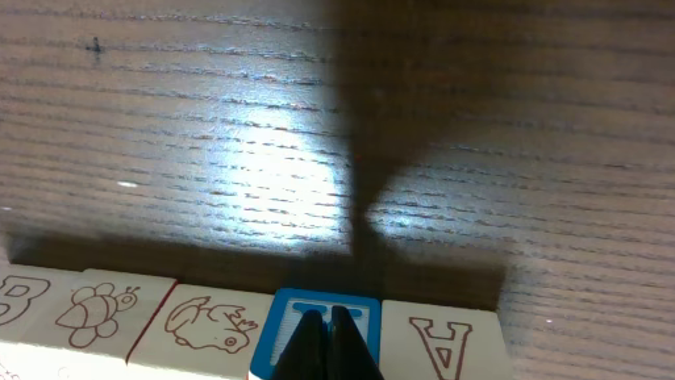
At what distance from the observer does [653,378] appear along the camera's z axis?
11.9cm

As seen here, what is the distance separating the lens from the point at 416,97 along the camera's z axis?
0.09 m

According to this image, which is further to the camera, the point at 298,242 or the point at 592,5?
the point at 298,242

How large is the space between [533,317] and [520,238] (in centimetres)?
2.6

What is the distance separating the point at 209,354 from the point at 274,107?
6.2cm

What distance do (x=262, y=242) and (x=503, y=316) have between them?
0.07 metres

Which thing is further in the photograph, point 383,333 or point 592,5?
point 383,333

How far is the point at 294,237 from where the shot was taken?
0.11m

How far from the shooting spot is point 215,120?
0.10 metres

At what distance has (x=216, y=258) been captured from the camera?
0.12 metres

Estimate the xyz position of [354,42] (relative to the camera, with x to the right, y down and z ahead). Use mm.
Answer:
(3, -30, 87)

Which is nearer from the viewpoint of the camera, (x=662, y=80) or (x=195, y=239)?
(x=662, y=80)

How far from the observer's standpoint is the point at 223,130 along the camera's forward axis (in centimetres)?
10.0

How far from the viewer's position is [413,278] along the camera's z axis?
114 millimetres

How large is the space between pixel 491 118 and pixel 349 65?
0.03m

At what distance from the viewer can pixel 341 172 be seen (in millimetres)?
101

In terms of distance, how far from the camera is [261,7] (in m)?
0.09

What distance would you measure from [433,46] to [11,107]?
0.10 meters

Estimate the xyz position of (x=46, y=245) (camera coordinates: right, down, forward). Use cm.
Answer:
(-9.0, 1.7, 12.7)

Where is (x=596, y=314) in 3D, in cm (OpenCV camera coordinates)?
(6.6, 3.2, 11.1)

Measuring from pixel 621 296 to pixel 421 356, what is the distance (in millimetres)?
53
